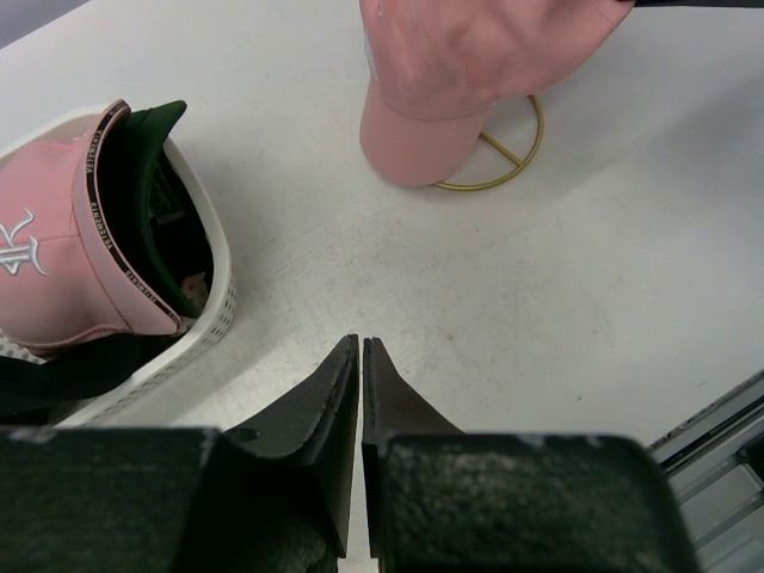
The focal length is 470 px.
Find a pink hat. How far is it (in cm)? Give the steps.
Location: (69, 287)
Edge pixels: (46, 141), (95, 338)
Apparent size = sqrt((95 - 46)**2 + (338 - 141)**2) = 203 px
Real size ~ 15.0 cm
Depth = focal length * real size / apparent size = 470 * 15.0 / 203 = 34.7 cm
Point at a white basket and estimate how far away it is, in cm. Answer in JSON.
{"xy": [213, 322], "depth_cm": 33.3}
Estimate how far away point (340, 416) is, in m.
0.085
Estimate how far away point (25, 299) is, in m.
0.322
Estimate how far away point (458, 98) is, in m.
0.286
